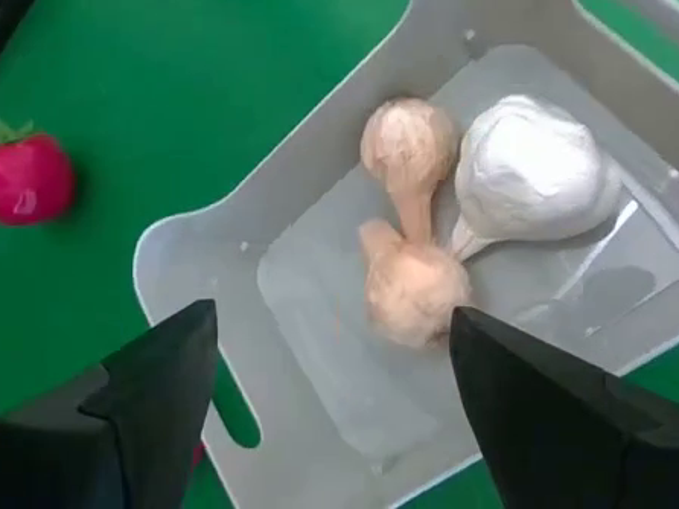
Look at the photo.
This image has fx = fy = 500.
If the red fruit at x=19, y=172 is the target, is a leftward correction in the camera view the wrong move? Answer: No
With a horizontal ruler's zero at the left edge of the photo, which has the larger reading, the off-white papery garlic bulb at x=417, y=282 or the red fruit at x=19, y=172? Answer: The off-white papery garlic bulb
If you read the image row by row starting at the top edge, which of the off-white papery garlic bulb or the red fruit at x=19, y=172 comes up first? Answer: The red fruit
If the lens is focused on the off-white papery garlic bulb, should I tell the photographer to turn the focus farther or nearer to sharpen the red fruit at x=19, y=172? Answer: Farther
